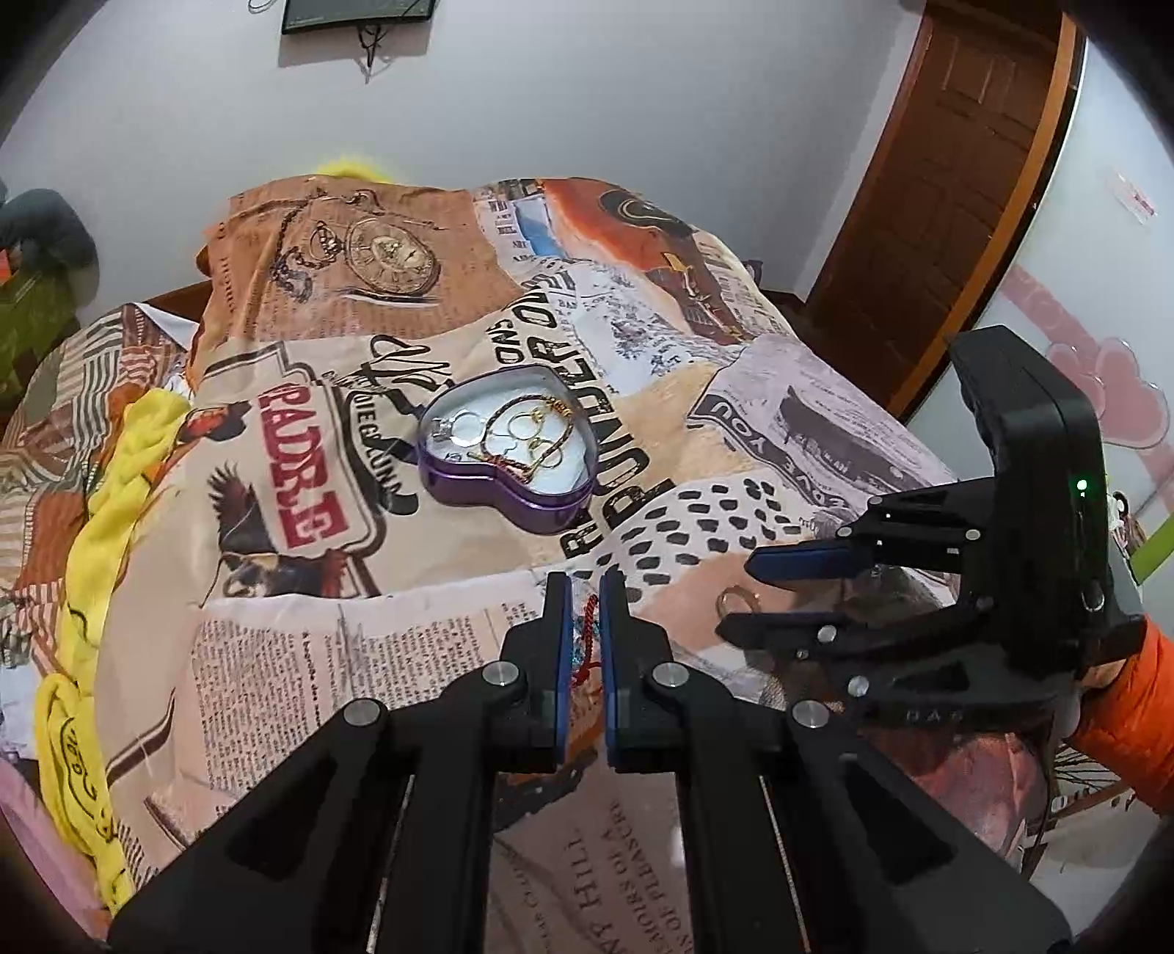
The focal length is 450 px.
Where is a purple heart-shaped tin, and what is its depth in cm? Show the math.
Pixel: (507, 507)
Opposite edges: (422, 411), (599, 470)
Size in the image = √((599 − 422)² + (470 − 411)²) = 187 px
Real size ≈ 10.4 cm
Distance from the camera = focal length × real size / size in the image = 450 × 10.4 / 187 = 25.0 cm
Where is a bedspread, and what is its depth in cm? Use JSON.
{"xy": [367, 661], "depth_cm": 16.9}
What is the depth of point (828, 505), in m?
0.255
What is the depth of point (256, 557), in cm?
17.7
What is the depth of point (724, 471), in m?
0.247
